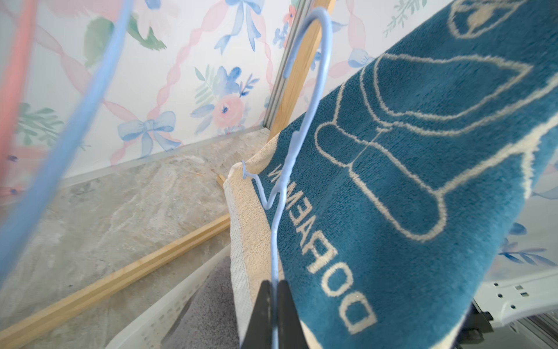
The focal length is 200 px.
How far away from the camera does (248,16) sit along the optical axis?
1.814 ft

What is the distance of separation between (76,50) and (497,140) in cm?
55.3

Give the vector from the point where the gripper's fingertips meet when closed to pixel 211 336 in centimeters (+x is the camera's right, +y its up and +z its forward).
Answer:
(-6.3, -9.7, 9.8)

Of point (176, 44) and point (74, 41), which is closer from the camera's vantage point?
point (74, 41)

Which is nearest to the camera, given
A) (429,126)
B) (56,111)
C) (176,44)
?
(429,126)

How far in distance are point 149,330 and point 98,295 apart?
13.0cm

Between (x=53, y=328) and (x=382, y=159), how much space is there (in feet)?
1.481

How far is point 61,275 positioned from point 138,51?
0.412m

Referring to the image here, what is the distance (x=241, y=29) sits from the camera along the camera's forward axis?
562mm

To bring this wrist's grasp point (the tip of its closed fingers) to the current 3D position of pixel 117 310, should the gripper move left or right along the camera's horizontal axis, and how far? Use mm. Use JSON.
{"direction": "left", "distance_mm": 249}

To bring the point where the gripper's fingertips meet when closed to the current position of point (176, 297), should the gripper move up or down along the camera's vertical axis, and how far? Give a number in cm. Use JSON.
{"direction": "down", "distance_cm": 9.9}

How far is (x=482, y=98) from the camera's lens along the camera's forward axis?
9.3 cm

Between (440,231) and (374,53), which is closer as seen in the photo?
(440,231)

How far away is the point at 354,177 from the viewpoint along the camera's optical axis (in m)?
0.117

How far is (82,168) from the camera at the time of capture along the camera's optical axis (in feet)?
1.488

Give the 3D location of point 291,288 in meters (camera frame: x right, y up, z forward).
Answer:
(0.009, -0.055, 0.105)

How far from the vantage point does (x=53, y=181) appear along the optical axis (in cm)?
41.6

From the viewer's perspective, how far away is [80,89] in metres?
0.375

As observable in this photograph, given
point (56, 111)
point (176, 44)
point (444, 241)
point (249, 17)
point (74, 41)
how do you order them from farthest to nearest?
point (249, 17) > point (176, 44) > point (56, 111) > point (74, 41) > point (444, 241)

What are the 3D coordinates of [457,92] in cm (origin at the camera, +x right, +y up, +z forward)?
(8.8, 3.9, 9.5)

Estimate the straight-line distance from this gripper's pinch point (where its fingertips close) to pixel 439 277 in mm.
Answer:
67

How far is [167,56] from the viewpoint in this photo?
1.503 feet

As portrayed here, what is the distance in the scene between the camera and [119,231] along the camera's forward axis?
388 mm

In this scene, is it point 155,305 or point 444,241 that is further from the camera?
point 155,305

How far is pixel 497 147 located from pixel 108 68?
22.12 inches

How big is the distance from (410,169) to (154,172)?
56.8cm

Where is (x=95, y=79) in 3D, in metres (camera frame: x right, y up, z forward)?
(-0.353, 0.181, 0.383)
